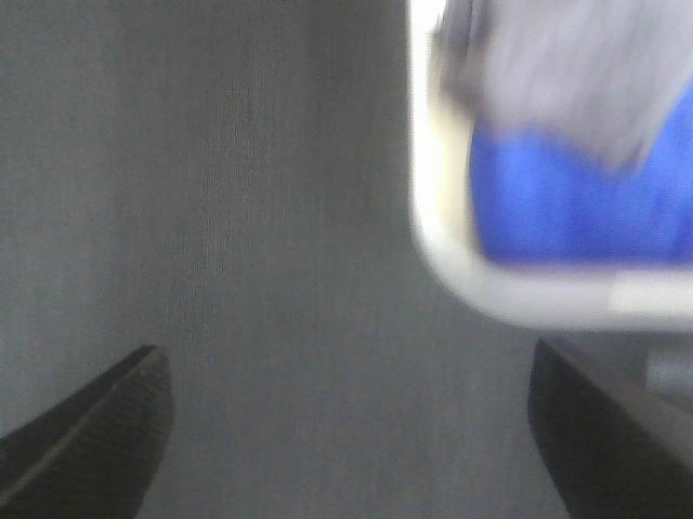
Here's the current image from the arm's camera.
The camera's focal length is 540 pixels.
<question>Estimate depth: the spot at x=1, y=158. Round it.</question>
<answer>That's 43 cm.</answer>
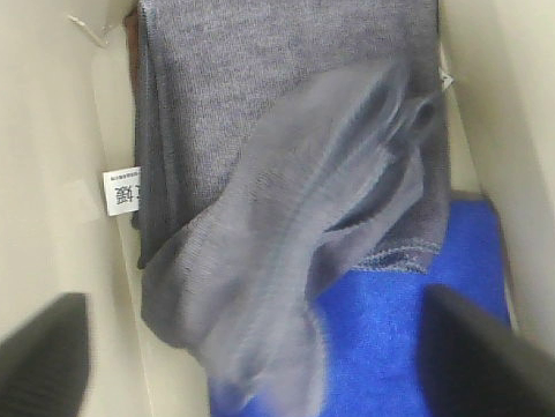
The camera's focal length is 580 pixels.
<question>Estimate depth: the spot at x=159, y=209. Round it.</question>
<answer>That's 33 cm.</answer>
